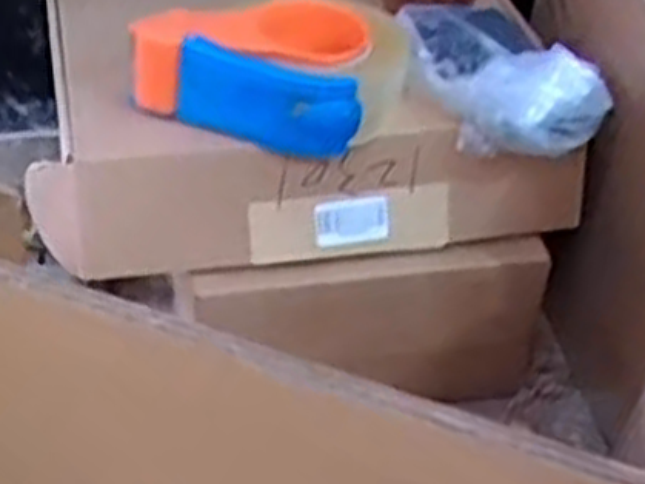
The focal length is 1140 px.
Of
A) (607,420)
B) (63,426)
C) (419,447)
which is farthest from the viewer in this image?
(607,420)

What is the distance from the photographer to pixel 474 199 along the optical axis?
0.802 m

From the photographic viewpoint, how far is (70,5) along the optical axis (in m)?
0.869

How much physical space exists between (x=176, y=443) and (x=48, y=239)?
53.2 cm

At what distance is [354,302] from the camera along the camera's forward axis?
79.8 cm

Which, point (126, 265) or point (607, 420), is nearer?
point (126, 265)

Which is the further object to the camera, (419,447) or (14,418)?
(14,418)

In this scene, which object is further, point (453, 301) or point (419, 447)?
point (453, 301)

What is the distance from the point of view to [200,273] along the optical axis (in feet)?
2.523

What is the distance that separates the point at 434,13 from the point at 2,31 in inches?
14.35

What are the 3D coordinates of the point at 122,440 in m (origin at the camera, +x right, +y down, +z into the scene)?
(-0.047, 0.047, 0.268)

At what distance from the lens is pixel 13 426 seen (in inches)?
11.05

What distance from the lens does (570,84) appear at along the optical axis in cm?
73.6

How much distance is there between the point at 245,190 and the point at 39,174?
13.9cm

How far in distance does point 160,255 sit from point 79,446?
485 millimetres

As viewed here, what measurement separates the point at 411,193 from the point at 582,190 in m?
0.123

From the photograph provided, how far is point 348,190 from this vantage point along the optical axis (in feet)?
2.555

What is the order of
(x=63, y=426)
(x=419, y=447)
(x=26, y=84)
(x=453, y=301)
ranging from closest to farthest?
1. (x=419, y=447)
2. (x=63, y=426)
3. (x=453, y=301)
4. (x=26, y=84)

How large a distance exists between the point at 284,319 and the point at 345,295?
0.151 ft

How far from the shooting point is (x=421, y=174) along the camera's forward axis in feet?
2.582

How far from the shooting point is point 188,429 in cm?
25.5

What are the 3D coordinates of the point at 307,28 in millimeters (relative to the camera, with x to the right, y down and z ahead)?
(-10, -143, 764)

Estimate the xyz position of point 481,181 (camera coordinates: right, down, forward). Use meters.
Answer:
(0.109, -0.042, 0.791)
